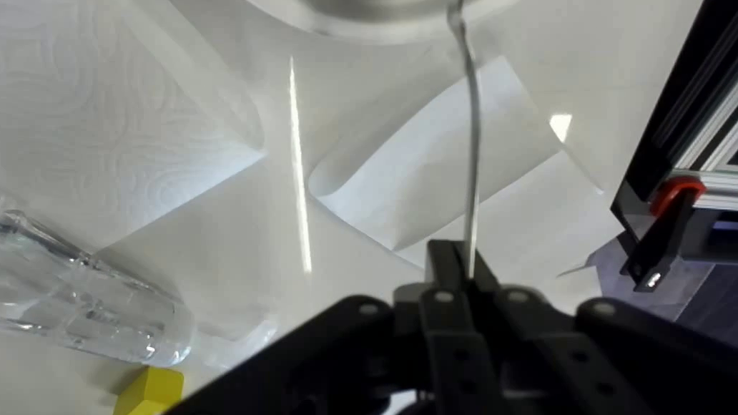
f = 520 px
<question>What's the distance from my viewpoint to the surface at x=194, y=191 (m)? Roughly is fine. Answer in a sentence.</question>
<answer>The surface at x=194, y=191 lies at roughly 0.26 metres from the camera.</answer>
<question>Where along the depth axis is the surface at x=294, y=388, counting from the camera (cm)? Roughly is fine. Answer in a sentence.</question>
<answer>The estimated depth of the surface at x=294, y=388 from the camera is 9 centimetres.</answer>
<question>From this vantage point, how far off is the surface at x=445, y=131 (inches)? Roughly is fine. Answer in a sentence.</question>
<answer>Looking through the camera, the surface at x=445, y=131 is about 11 inches away.</answer>
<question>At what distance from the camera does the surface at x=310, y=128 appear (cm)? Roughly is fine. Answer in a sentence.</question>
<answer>The estimated depth of the surface at x=310, y=128 from the camera is 27 centimetres.</answer>
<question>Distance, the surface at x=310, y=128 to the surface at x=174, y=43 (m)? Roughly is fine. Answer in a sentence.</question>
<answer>The direct distance between the surface at x=310, y=128 and the surface at x=174, y=43 works out to 0.08 metres.</answer>
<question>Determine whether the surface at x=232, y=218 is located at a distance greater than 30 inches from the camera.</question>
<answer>No</answer>
